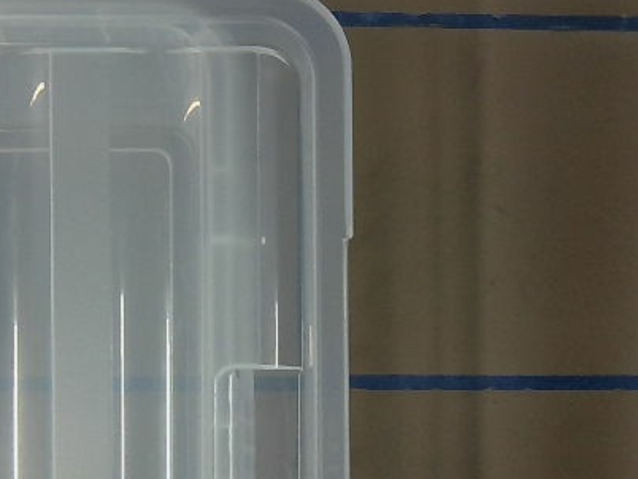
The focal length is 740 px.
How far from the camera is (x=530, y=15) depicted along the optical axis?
504 mm

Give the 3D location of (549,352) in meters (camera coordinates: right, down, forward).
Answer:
(0.153, 0.076, 0.501)

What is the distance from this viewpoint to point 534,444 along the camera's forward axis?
19.61 inches

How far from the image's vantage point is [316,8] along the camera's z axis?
0.30m

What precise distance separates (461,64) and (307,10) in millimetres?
220

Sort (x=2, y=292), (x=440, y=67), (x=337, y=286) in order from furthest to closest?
(x=440, y=67)
(x=2, y=292)
(x=337, y=286)

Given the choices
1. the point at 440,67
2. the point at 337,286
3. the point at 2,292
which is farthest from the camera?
the point at 440,67

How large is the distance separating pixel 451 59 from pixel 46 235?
28.8 centimetres

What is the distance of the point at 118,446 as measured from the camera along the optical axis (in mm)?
467

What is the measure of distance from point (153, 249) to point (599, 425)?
318 millimetres

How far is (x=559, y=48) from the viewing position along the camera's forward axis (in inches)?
19.89

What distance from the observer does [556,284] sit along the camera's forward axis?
502 millimetres

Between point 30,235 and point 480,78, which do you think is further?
point 480,78

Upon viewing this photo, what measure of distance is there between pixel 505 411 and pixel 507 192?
14.5 centimetres

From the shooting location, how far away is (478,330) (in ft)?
1.63

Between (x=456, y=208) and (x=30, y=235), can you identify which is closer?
(x=30, y=235)

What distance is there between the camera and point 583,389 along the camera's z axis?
1.648 ft

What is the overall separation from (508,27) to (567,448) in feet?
0.93

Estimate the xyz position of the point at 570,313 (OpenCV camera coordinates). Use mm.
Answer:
(167, 49, 502)

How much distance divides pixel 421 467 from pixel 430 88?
9.87 inches

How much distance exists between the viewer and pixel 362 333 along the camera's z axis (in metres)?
0.49

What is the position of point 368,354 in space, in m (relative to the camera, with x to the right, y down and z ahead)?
(0.033, 0.076, 0.488)
